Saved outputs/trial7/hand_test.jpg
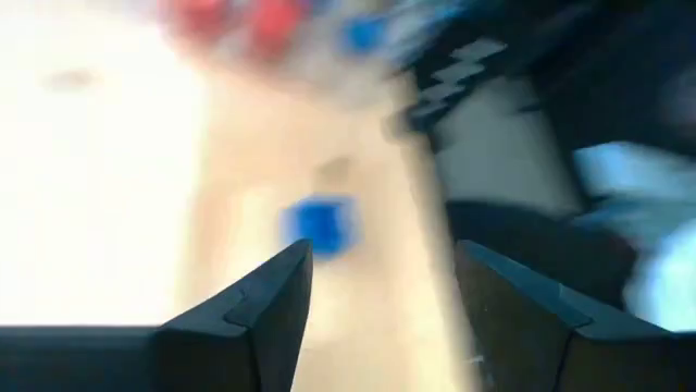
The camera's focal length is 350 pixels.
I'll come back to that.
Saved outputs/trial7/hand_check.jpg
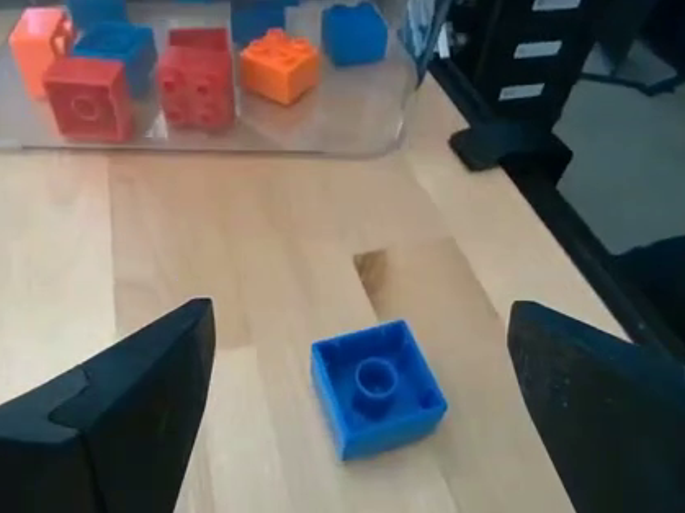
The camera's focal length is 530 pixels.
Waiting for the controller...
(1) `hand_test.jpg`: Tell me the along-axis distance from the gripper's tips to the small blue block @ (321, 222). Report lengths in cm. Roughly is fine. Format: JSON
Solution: {"answer_cm": 11}
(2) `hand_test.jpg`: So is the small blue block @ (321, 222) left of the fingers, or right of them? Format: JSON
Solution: {"answer": "left"}
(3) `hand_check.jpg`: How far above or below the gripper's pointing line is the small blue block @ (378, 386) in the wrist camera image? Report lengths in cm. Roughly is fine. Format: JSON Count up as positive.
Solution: {"up_cm": -4}
